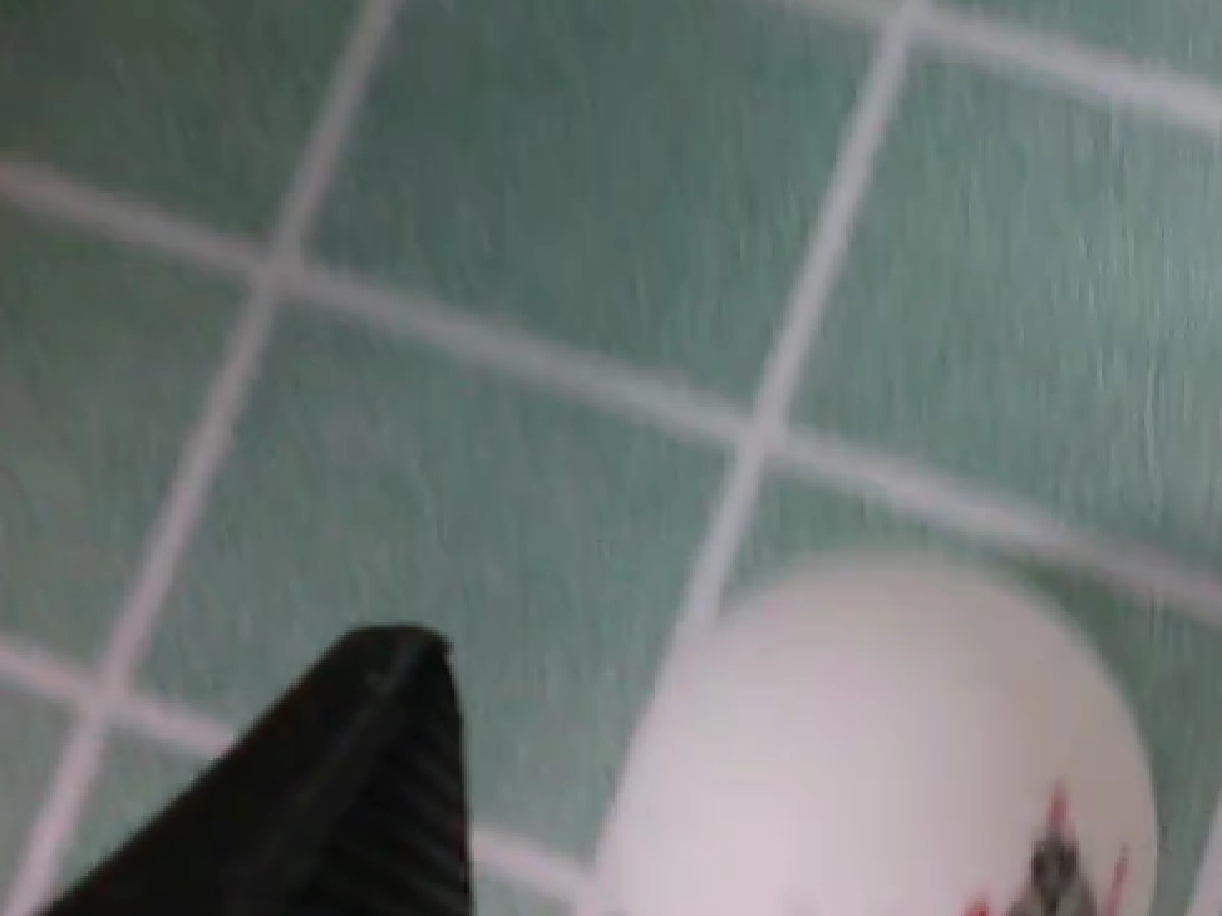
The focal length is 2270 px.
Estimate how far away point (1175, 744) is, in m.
0.186
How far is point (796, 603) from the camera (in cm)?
16.3
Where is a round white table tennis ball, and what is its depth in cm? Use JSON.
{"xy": [887, 819], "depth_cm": 15.1}
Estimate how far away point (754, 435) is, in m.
0.197
